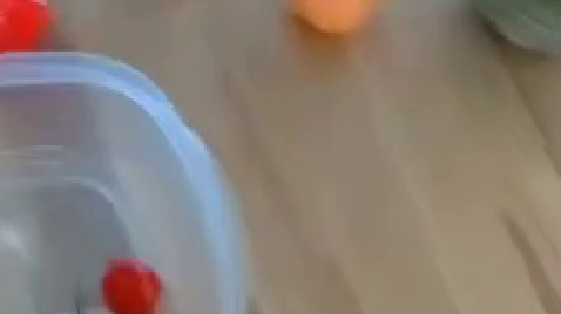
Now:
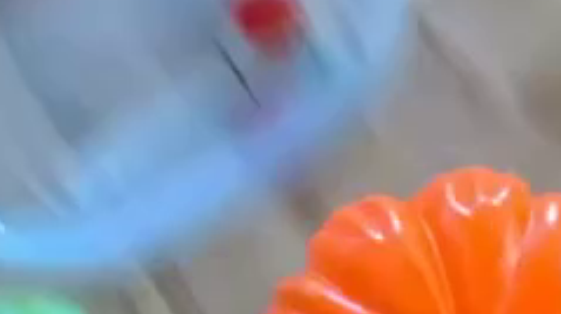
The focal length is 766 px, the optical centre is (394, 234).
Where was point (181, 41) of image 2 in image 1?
[59, 288]
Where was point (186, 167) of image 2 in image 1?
out of view
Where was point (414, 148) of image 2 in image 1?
out of view
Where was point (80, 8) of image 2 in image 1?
out of view
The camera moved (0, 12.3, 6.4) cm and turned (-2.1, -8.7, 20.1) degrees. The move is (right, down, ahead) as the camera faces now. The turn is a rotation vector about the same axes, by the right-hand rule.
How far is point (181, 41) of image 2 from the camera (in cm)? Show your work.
Same point in image 1: (59, 288)
Lens distortion: small
With the camera's turn undone = (59, 288) rotated by (2.1, 8.7, -20.1) degrees = (220, 345)
Disparity in y = 345 - 41 = 304 px
Pixels from centre = 345 - 234 = 111 px
Depth = (focal length * move down - pixels from centre * move ahead) / disparity = (766 * 12.3 - 111 * 6.4) / 304 = (9421.8 - 710.4) / 304 = 8711.4 / 304 = 28.7 cm
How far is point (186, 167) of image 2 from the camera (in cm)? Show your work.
Same point in image 1: out of view, so can't triangulate
Depth by eye ~ 25.6 cm
